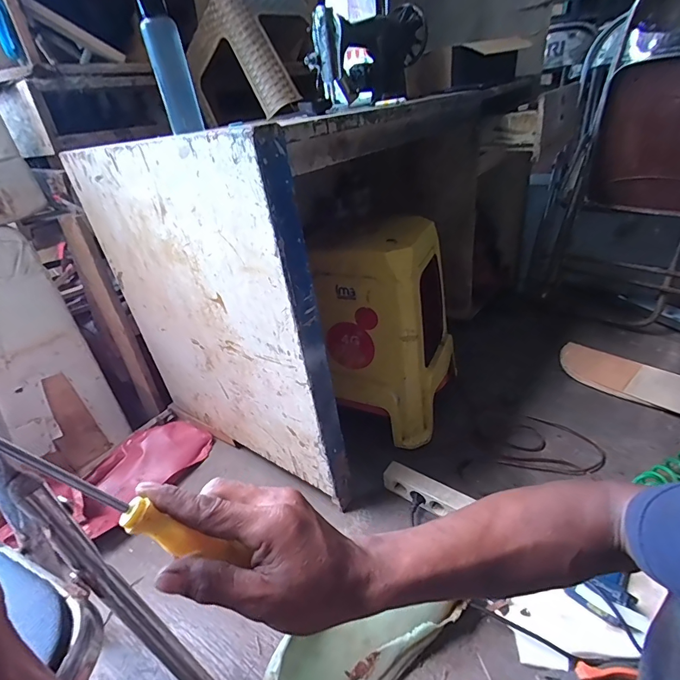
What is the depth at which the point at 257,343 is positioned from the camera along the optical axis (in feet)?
2.295

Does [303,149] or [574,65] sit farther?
[574,65]

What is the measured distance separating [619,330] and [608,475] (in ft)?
2.169

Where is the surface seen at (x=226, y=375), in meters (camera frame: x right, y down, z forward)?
(-0.236, 0.073, 0.836)

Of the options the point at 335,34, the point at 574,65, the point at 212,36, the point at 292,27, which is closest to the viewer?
the point at 335,34

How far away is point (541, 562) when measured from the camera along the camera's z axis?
30.8 cm

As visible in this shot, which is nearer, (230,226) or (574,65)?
(230,226)

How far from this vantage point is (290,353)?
25.73 inches

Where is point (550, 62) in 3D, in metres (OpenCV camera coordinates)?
(0.830, -1.093, 1.583)

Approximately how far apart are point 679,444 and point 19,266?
1.572m

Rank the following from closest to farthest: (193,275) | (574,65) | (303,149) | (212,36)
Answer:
(303,149) < (193,275) < (212,36) < (574,65)

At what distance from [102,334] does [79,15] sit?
0.793 meters

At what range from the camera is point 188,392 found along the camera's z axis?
1.023 meters

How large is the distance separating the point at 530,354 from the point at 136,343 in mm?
1136

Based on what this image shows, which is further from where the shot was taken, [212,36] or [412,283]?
[212,36]

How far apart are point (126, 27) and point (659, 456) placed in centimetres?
164.0

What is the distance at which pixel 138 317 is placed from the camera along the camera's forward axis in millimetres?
985

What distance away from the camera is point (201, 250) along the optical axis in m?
0.666

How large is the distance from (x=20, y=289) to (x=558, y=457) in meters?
1.318

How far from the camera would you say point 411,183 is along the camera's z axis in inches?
44.65

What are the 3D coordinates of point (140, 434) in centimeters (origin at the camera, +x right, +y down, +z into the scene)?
(-51.4, 24.4, 103.4)

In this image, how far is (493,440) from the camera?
954 millimetres

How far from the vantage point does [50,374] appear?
1047 millimetres
